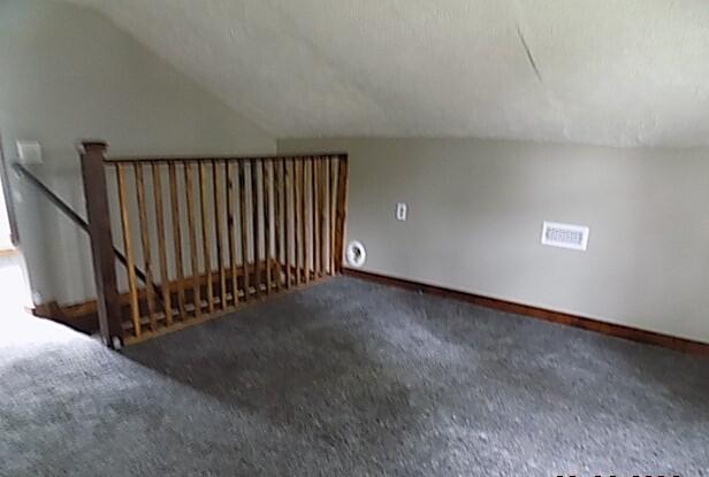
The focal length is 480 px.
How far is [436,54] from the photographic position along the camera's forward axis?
2285mm

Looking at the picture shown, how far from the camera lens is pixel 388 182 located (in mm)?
3570

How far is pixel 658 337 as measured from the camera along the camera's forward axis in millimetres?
2721

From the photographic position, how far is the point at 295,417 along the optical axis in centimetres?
194

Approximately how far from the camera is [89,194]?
230cm

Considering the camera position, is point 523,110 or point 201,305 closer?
point 523,110

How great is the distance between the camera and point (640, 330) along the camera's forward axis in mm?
2768

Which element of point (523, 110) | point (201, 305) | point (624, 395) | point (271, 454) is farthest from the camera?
point (201, 305)

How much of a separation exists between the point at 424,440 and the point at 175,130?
9.08ft

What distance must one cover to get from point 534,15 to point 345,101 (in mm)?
1481

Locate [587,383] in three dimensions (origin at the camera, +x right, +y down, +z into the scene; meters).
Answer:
(1.11, 0.69, 2.28)

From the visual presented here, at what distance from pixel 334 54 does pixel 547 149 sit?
4.55ft

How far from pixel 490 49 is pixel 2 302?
10.9 feet

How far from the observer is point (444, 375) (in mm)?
2322

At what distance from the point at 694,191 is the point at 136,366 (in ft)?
9.81

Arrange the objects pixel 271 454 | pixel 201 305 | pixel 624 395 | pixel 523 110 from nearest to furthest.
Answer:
pixel 271 454, pixel 624 395, pixel 523 110, pixel 201 305

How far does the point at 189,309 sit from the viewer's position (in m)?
3.09

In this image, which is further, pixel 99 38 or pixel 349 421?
pixel 99 38

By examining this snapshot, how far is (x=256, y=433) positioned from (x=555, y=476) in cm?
109

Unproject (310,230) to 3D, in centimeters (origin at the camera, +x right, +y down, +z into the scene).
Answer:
(-35, -6, 380)

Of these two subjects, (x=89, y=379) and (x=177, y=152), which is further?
(x=177, y=152)

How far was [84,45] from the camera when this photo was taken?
2945mm

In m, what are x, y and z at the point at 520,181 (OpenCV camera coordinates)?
(1.05, -0.36, 3.01)
